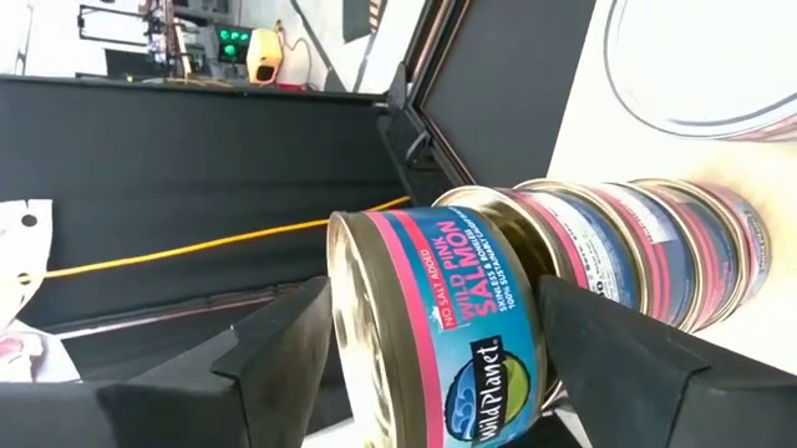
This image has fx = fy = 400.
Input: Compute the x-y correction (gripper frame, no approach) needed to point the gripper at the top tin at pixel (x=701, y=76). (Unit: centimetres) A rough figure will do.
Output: 10 centimetres to the right / 6 centimetres up
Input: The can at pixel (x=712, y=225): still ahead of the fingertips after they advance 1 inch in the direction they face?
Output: yes
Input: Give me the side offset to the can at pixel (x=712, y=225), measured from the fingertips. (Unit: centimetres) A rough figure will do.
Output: 12 centimetres to the right
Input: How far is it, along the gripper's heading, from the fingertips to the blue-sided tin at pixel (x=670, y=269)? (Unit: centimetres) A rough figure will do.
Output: 3 centimetres
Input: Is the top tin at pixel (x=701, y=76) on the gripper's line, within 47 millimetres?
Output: no
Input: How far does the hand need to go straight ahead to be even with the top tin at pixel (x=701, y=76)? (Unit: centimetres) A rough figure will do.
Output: 6 centimetres
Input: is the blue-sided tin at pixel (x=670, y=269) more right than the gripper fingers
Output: yes
